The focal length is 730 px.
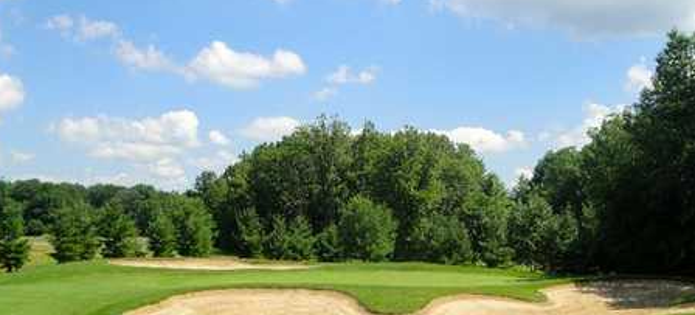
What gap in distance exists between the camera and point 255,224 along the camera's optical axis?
68056mm

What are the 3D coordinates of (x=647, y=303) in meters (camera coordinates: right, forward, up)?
(11.17, 26.86, -5.43)

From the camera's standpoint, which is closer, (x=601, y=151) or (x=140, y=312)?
(x=140, y=312)

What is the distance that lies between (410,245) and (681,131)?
27.0 m

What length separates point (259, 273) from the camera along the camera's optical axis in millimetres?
34118

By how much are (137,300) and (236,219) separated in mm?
48647

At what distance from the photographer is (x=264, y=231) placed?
68.6m

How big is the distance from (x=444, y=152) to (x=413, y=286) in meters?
45.7

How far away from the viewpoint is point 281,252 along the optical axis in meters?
63.1

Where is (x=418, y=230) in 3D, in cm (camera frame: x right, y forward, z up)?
(603, 6196, -623)

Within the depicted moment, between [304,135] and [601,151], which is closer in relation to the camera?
[601,151]

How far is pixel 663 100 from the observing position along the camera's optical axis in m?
42.6

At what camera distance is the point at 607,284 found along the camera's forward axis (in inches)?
1264

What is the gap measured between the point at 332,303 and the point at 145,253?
150 ft

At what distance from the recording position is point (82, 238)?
203 ft

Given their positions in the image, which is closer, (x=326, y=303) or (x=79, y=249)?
(x=326, y=303)

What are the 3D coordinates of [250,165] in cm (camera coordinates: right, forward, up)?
(-1042, 7847, -84)

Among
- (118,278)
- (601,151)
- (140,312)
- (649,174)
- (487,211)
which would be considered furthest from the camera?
(487,211)

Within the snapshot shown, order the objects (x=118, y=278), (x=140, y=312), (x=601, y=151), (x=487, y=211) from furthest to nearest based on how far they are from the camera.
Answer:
(x=487, y=211) > (x=601, y=151) > (x=118, y=278) > (x=140, y=312)

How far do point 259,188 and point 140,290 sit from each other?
4895cm

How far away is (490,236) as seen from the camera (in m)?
60.3

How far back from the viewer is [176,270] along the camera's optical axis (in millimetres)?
36369

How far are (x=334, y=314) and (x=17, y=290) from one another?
11.8 metres
